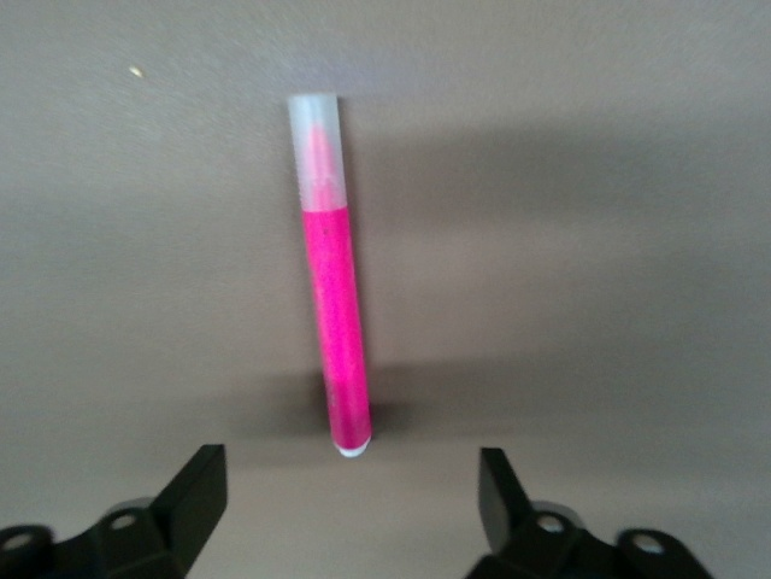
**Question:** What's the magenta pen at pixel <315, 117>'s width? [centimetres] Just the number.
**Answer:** 1.5

